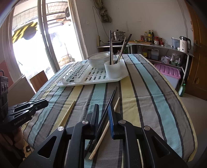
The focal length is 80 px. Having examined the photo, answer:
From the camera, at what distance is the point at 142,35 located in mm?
1215

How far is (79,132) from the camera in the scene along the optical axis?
0.062m

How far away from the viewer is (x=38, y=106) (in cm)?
13.9

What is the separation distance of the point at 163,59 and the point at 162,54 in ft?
0.492

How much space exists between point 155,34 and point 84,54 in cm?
151.7

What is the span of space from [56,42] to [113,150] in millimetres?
3333

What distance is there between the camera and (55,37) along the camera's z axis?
7.203ft

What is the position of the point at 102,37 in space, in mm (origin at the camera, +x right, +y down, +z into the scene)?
(-14, -1119, 1553)

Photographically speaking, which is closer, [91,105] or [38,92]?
[91,105]

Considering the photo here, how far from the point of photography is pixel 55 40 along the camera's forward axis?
223.8 cm

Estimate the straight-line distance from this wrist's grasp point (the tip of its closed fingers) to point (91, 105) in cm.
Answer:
12.6

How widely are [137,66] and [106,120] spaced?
0.349m

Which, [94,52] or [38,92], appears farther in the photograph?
[94,52]

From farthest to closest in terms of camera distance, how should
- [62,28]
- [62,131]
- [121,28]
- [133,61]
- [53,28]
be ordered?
[62,28]
[53,28]
[121,28]
[133,61]
[62,131]

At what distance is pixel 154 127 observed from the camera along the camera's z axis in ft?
0.476

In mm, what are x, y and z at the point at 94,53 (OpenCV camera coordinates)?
(-177, -709, 1580)

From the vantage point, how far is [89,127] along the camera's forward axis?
0.074 m

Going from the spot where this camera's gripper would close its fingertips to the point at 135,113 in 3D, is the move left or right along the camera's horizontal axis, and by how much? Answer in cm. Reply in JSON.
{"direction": "right", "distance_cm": 8.6}

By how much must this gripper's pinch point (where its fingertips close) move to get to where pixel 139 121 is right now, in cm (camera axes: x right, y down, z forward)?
(9.2, 5.1, 4.1)

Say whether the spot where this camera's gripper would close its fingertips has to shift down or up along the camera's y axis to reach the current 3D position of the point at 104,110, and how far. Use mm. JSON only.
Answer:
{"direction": "down", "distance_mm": 31}

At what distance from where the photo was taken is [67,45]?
2753mm

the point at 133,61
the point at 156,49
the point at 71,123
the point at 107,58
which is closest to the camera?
the point at 71,123

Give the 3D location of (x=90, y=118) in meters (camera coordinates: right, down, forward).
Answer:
(-0.014, 0.038, 0.088)

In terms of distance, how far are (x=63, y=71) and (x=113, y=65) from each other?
0.491 m

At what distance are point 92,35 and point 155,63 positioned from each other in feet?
4.530

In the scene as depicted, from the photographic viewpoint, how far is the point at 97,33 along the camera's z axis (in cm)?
144.3

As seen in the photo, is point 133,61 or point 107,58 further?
point 133,61
